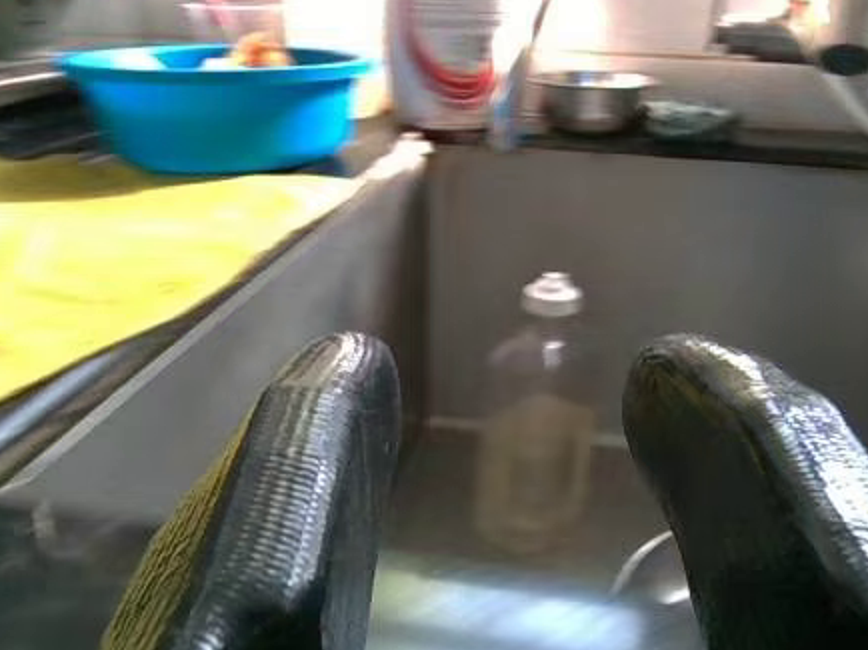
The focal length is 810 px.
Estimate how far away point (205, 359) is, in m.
0.273
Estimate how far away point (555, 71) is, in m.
0.561
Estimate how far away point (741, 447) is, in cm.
7.0
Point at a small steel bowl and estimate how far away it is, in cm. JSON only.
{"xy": [585, 103], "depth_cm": 53.1}
